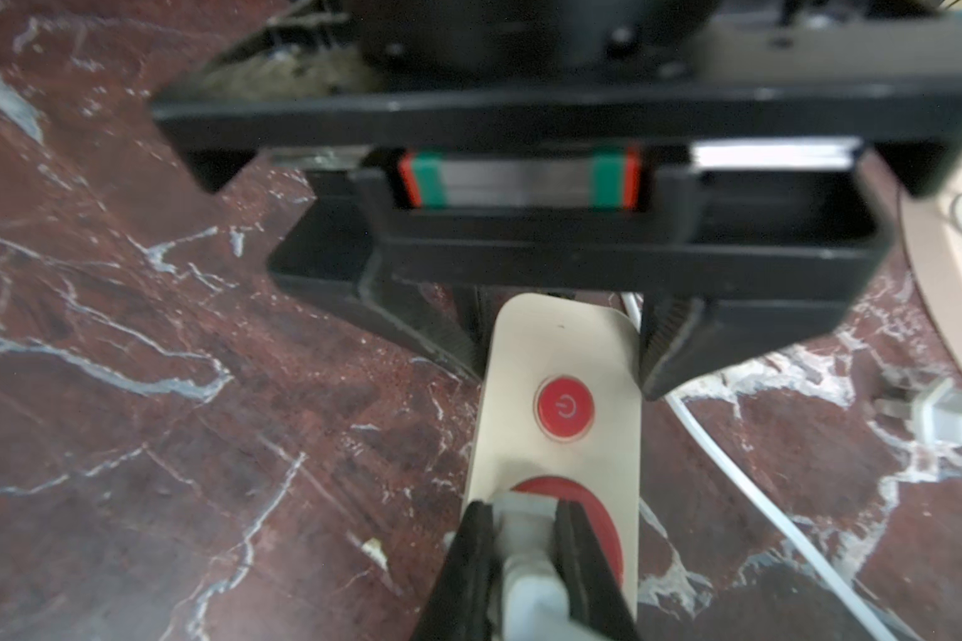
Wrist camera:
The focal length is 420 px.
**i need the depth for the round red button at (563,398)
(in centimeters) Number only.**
11.9

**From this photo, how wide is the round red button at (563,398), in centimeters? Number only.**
1.6

